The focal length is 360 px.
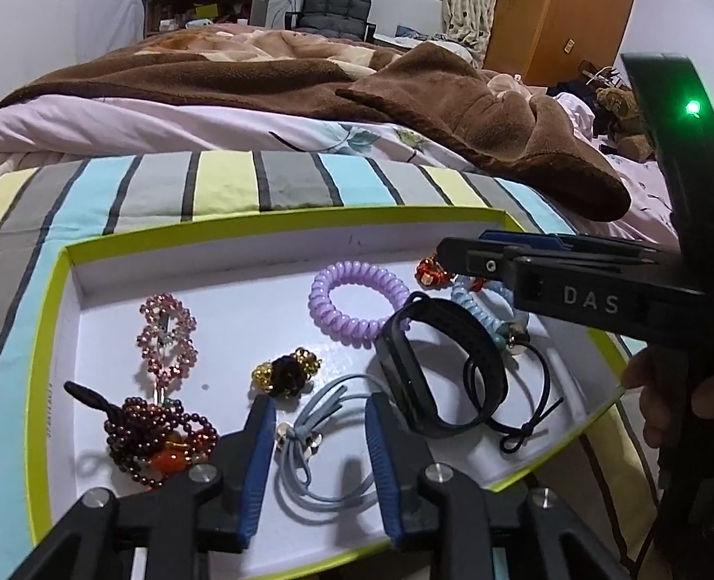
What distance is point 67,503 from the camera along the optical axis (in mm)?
78

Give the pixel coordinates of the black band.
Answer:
(441, 366)

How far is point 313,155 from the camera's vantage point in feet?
0.99

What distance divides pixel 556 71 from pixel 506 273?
2083 millimetres

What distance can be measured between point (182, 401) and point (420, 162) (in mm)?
443

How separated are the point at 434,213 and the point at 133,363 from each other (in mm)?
188

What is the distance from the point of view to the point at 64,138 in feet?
1.10

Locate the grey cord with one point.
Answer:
(324, 454)

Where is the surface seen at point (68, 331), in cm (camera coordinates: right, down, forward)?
(-12.9, 1.7, 12.4)

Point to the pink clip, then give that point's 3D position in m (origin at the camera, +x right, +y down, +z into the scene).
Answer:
(164, 337), at (-0.081, 0.020, 0.137)

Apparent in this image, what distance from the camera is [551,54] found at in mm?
1425

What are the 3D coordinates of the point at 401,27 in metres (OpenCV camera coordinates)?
(0.358, -1.812, 2.007)

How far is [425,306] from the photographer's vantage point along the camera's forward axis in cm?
16.4

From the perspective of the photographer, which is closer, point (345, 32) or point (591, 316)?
point (591, 316)

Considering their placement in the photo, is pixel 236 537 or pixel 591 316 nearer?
pixel 236 537

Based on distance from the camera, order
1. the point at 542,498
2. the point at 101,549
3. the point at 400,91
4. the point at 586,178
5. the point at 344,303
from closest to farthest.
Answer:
1. the point at 101,549
2. the point at 542,498
3. the point at 344,303
4. the point at 586,178
5. the point at 400,91

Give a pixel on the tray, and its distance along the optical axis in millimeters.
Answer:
(47, 377), 97 millimeters

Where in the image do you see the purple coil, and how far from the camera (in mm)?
(359, 302), 190 mm

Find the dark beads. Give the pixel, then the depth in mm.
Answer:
[160,437], 100 mm

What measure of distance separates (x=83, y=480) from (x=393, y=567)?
12.3cm

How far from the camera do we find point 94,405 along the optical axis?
0.09m

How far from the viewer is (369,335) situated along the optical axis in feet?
0.56

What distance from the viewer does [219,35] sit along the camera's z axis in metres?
0.95
